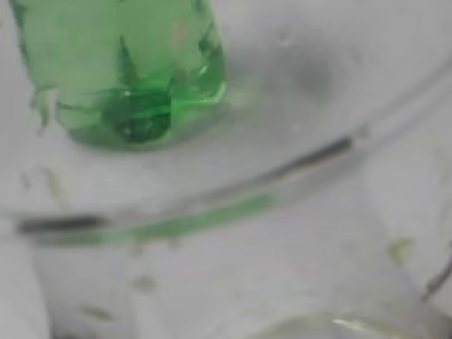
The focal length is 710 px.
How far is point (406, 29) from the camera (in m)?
0.232
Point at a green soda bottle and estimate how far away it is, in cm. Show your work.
Pixel: (122, 51)
Edge pixels: (23, 59), (212, 12)
Size in pixels = √((212 − 23)² + (59 − 12)²) = 195 px
Actual size ≈ 5.6 cm
Depth = focal length × actual size / size in pixels = 710 × 5.6 / 195 = 20.4 cm
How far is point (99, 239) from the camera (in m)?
0.192
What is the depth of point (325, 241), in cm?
17.5
